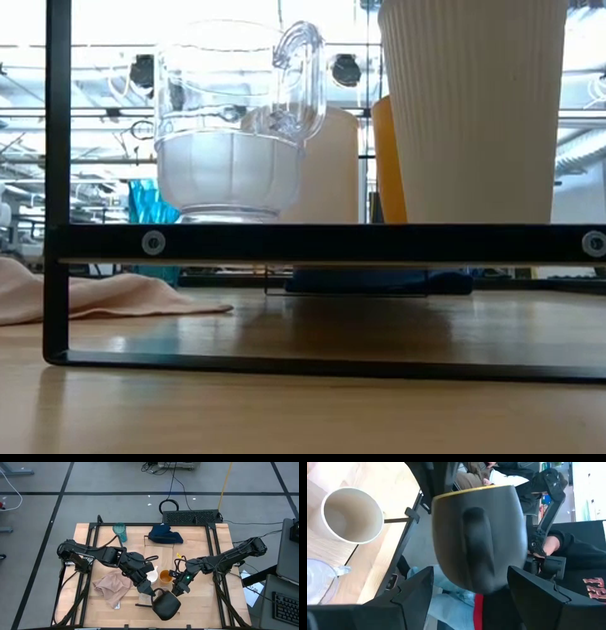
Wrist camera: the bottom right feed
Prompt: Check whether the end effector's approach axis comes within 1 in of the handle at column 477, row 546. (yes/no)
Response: Yes

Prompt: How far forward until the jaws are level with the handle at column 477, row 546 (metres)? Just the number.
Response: 0.023

